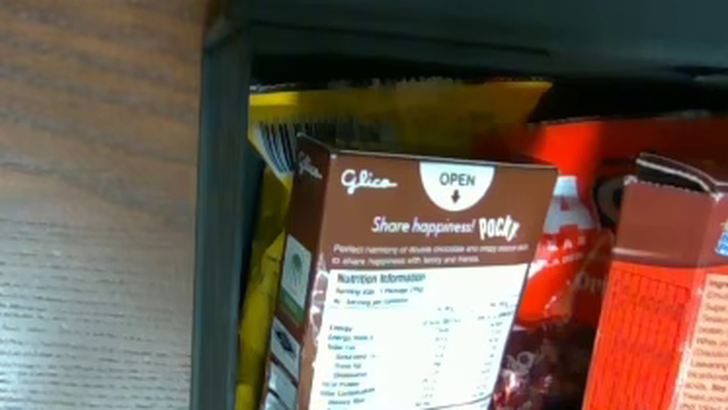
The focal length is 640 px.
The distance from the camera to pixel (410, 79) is 20.9 cm.
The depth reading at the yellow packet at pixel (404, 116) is 20.7 cm.
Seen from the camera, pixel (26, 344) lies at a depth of 20.8 cm.
